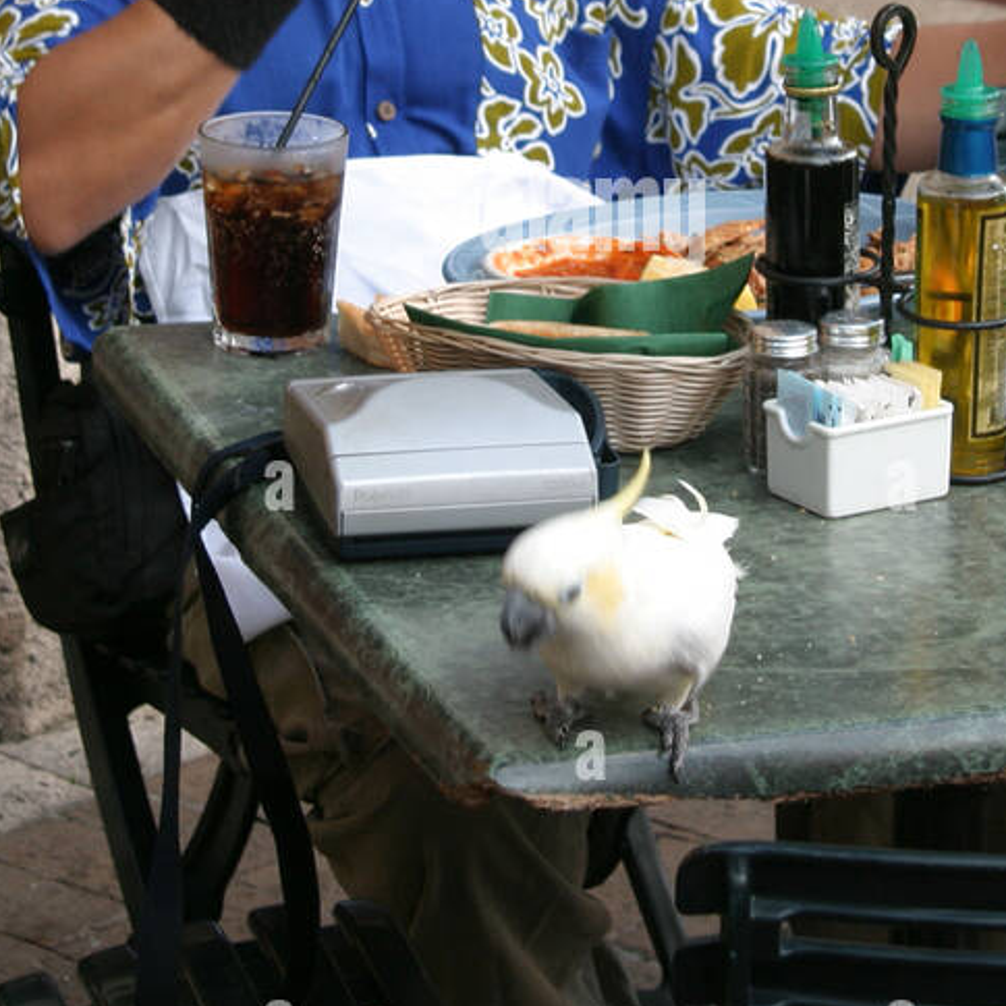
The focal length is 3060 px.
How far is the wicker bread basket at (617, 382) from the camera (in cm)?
230.7
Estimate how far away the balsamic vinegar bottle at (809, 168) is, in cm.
235.7
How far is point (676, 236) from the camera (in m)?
2.549
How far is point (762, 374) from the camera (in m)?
2.258
